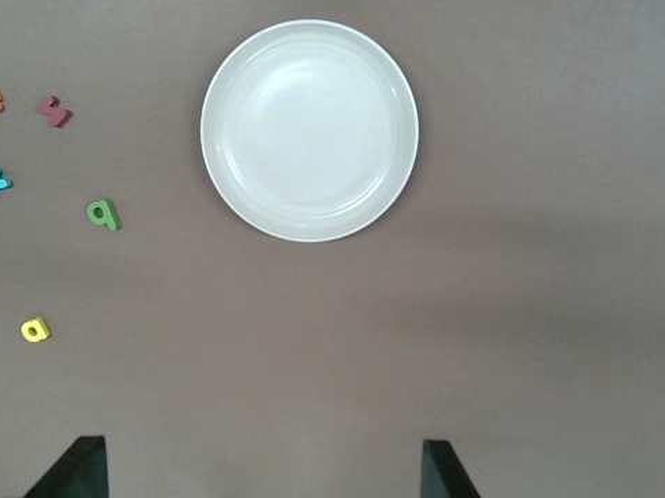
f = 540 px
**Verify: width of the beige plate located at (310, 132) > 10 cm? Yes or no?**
yes

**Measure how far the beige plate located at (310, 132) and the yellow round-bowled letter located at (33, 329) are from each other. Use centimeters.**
approximately 37.6 cm

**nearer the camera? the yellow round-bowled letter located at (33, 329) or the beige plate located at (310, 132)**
the beige plate

